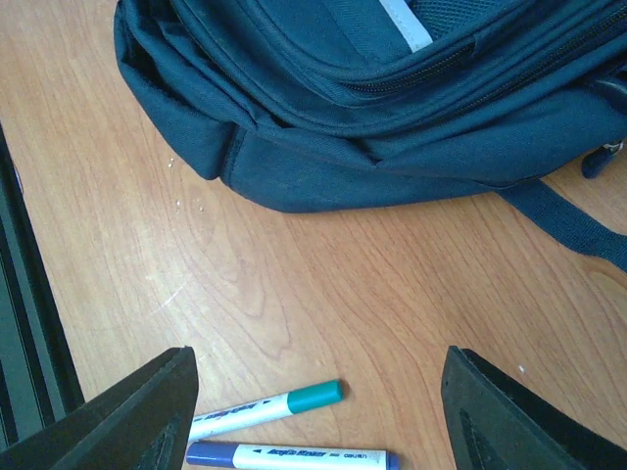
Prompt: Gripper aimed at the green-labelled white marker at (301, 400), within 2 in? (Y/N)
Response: N.

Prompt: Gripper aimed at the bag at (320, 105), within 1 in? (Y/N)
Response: N.

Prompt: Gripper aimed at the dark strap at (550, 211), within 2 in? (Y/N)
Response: N.

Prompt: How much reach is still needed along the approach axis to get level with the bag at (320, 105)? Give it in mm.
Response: Looks like 128 mm.

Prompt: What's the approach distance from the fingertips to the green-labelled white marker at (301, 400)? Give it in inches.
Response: The green-labelled white marker at (301, 400) is 3.3 in ahead.

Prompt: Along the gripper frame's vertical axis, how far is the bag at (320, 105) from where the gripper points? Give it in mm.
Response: The up/down offset of the bag at (320, 105) from the tool axis, in the gripper's own frame, is 47 mm up.

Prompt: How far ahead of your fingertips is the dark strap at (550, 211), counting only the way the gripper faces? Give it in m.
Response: 0.138 m.

